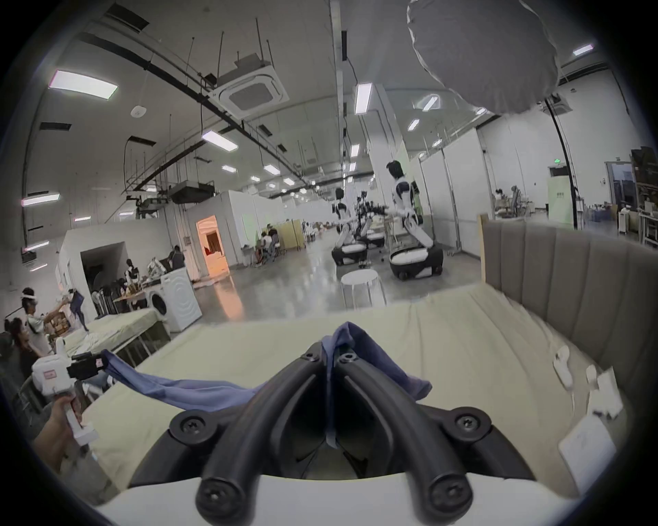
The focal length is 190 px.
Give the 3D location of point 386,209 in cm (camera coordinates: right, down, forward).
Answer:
(69.1, -64.3, 220.6)

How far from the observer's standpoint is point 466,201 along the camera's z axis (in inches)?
92.06

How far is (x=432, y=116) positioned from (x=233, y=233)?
9553 millimetres

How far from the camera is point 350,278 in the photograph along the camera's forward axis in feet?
5.325

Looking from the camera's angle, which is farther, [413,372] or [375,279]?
[375,279]

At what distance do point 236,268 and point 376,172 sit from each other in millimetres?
6191

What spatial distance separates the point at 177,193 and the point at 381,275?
6905mm

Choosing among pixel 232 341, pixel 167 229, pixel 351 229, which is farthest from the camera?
pixel 167 229

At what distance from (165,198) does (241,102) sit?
579.6 centimetres

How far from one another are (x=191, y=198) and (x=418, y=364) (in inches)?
316.62

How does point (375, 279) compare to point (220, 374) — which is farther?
point (375, 279)

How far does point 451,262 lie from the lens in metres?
2.588

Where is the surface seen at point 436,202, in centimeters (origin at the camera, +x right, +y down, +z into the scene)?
(212.5, -119.5, 336.6)

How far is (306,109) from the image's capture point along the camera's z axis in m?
5.481

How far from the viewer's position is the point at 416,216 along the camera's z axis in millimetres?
2331

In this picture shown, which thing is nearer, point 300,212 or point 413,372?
point 413,372

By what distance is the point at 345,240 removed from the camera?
4078 millimetres

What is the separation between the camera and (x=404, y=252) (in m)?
2.499

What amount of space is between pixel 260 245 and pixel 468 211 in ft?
21.407

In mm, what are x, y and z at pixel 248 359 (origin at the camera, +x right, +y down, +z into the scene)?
(-346, 413, 733)

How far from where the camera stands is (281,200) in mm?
8058

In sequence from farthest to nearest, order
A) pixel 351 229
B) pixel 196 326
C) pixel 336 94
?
pixel 336 94 > pixel 351 229 > pixel 196 326

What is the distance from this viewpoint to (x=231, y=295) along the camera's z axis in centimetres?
368.7
